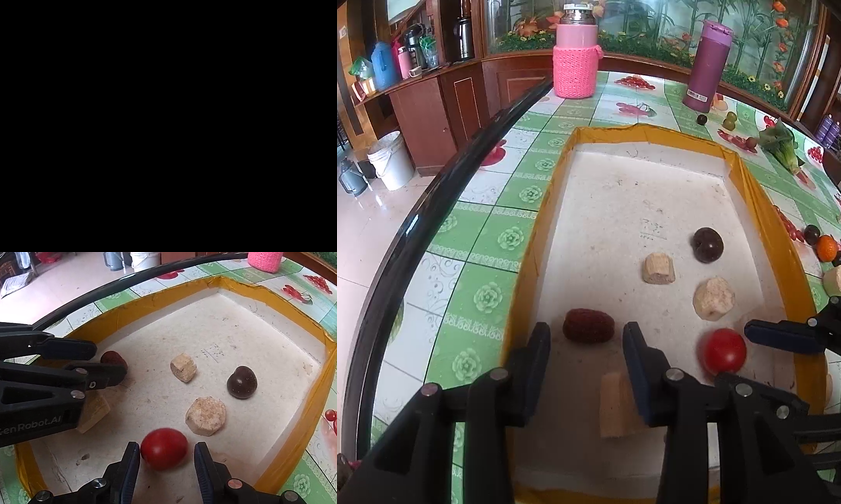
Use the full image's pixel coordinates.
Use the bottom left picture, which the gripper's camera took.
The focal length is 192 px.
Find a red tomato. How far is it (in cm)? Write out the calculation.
Position in the image: (163, 449)
Edges: (158, 428), (171, 468)
Apparent size = √((171 - 158)² + (468 - 428)²) = 42 px
Physical size ≈ 2.7 cm
Distance from the camera = focal length · physical size / apparent size = 192 · 2.7 / 42 = 12.3 cm
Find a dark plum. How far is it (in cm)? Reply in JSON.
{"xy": [242, 382], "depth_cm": 14.6}
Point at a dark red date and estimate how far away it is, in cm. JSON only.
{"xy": [112, 358], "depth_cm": 16.1}
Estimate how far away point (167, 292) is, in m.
0.194
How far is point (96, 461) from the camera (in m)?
0.134
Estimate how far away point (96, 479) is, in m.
0.079
